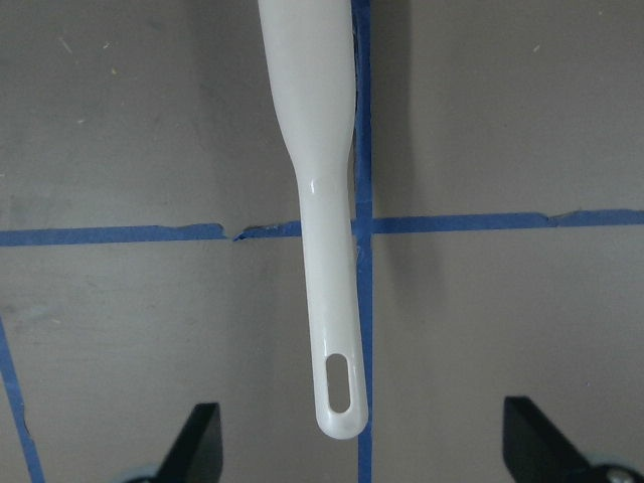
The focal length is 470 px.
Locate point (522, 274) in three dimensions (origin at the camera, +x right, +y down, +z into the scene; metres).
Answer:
(0.122, 0.019, 0.286)

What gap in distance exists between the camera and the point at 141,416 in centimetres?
32.1

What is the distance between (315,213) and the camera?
213 millimetres

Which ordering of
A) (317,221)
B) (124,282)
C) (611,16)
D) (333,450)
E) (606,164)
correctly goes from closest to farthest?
1. (317,221)
2. (611,16)
3. (606,164)
4. (124,282)
5. (333,450)

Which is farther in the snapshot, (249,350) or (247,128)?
(249,350)

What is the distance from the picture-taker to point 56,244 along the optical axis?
0.923ft

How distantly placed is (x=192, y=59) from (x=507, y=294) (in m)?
0.229

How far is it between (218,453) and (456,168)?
19.5cm

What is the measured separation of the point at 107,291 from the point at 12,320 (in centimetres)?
6.7

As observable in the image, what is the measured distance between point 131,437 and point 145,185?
181 mm

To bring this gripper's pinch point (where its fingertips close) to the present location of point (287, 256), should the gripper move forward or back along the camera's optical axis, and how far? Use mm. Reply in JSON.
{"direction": "forward", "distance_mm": 123}

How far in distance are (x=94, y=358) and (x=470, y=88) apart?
28.5cm

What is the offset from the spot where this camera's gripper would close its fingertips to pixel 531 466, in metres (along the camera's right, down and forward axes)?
(0.044, 0.003, -0.034)

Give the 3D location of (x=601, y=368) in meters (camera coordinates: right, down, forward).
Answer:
(0.183, 0.083, 0.307)

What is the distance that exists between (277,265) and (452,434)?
172 millimetres

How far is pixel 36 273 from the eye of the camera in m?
0.287

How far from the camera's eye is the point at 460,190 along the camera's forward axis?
10.61 inches

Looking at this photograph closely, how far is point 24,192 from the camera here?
0.272 meters

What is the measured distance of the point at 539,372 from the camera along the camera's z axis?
0.309 metres

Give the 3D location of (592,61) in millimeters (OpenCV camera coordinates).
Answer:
(143, -97, 247)

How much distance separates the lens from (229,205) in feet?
0.898

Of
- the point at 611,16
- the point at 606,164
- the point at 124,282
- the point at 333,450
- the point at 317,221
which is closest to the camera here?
the point at 317,221

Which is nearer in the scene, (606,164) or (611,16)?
(611,16)

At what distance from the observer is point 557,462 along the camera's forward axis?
0.111m

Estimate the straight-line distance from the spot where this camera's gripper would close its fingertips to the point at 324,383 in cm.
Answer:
5.2

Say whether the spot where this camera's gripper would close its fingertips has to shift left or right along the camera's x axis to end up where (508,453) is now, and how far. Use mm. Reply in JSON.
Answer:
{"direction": "right", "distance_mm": 45}

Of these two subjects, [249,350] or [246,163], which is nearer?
[246,163]
